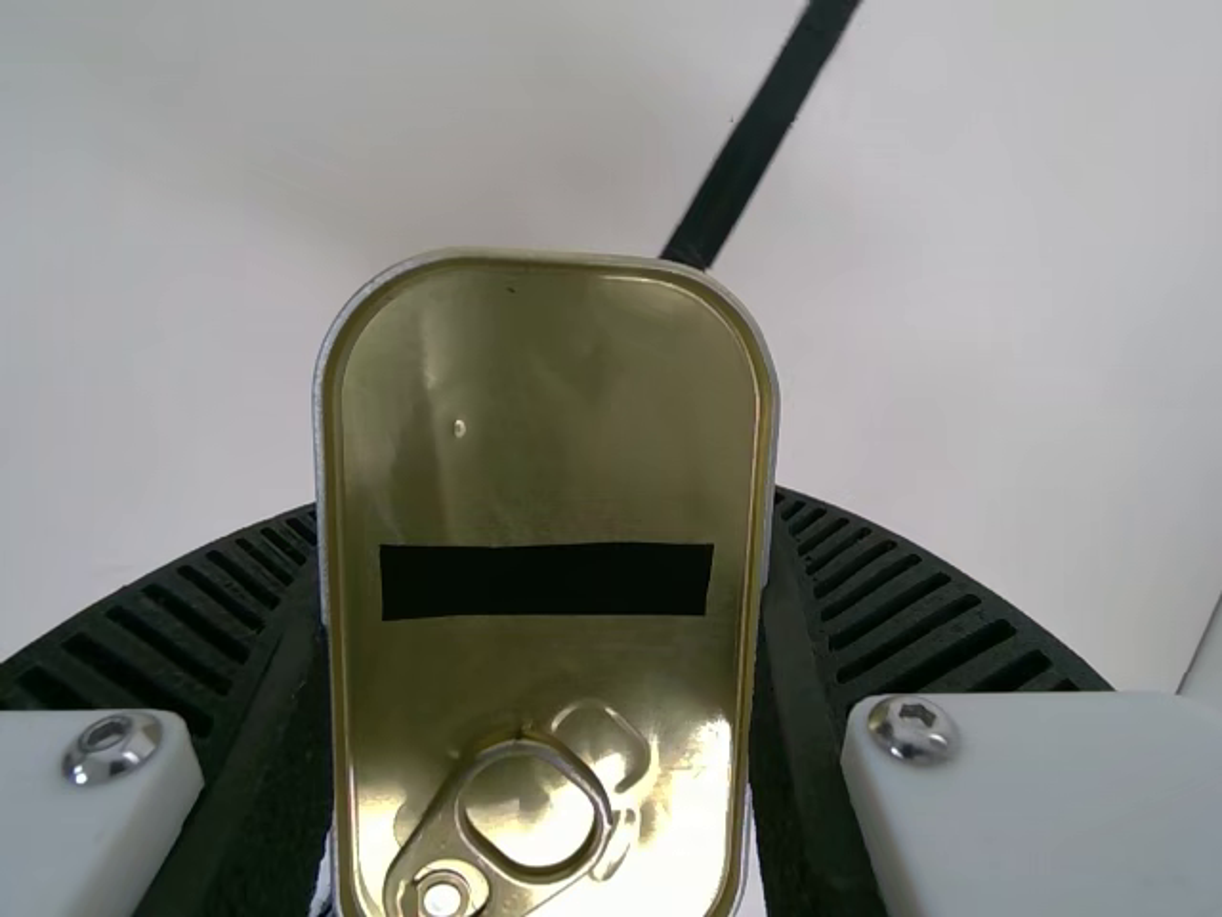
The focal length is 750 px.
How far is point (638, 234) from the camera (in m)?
0.278
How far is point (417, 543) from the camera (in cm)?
9.1
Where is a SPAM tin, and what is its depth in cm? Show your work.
Position in the image: (556, 440)
Edge pixels: (321, 584), (764, 584)
Size in the image = 764 − 321 = 443 px
Physical size ≈ 5.5 cm
Distance = focal length × physical size / size in the image = 750 × 5.5 / 443 = 9.3 cm
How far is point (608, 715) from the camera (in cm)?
9.6
